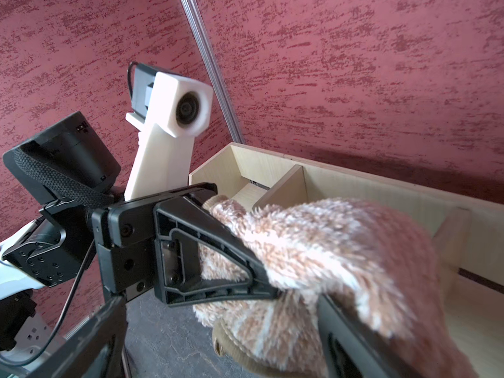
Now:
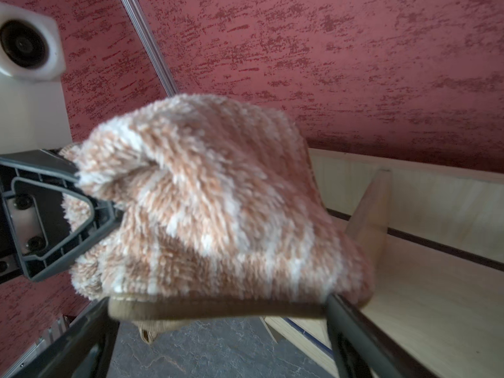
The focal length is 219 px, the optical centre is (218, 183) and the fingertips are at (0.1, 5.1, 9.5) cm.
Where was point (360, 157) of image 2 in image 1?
[434, 191]
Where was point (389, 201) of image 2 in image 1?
[465, 240]
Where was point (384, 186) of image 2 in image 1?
[460, 225]
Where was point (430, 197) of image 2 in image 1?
out of view
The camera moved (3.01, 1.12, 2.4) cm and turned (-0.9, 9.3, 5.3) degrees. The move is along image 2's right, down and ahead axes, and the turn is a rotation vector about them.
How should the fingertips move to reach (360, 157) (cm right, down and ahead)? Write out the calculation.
Same point in image 1: (434, 191)
Lens distortion: small, but non-square pixels can throw off triangulation
Depth by eye ≈ 23.6 cm
Right of the camera ≈ 15.3 cm
Down from the camera ≈ -2.6 cm
Offset = (right, down, depth) − fingertips = (15.3, -2.6, 23.6) − (0.1, 5.1, 9.5) = (15.2, -7.7, 14.1) cm
Between the fingers? no
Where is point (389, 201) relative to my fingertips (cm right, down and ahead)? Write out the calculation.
Same point in image 1: (465, 240)
Lens distortion: small
Corrected for the turn = (465, 240) rotated by (0.9, -9.3, -5.3) degrees = (399, 210)
Disparity in x = 399 − 389 = 10 px
Pixels from centre = 399 − 218 = 181 px
Depth = (focal length × move right − pixels from centre × move ahead) / disparity = (219 × 3.01 − 181 × 2.4) / 10 = (659.19 − 434.4) / 10 = 224.79 / 10 = 22.5 cm
Right of the camera ≈ 17.6 cm
Down from the camera ≈ 1.7 cm
Offset = (right, down, depth) − fingertips = (17.6, 1.7, 22.5) − (0.1, 5.1, 9.5) = (17.5, -3.4, 13.0) cm
Between the fingers? no
